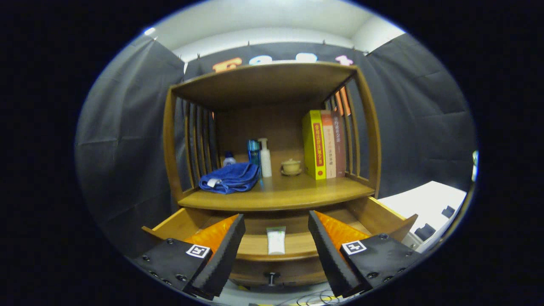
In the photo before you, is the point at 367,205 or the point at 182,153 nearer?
the point at 367,205

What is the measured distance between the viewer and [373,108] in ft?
0.931

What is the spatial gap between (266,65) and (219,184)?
413 mm

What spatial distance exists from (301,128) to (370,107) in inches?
15.41

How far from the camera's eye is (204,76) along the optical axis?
288mm

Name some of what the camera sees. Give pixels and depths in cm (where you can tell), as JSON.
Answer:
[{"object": "blue cloth", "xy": [229, 178], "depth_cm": 41.5}, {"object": "pulled-out drawer", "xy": [272, 248]}, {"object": "countertop", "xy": [297, 193], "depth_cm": 36.6}]

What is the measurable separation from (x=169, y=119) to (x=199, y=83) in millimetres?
151

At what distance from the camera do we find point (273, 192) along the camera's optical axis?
0.399 metres

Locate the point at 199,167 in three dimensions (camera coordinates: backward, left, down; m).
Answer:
(-0.466, 0.284, 0.039)

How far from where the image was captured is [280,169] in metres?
0.664

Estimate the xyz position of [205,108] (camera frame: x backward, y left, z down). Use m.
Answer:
(-0.540, 0.324, -0.262)

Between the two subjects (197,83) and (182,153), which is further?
(182,153)

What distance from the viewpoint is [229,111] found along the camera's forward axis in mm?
668

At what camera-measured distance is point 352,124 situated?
39.6 centimetres

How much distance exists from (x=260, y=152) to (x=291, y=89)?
0.333 metres

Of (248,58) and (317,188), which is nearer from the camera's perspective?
(317,188)

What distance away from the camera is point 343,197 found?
0.296 meters

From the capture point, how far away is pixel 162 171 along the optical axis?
0.712 meters
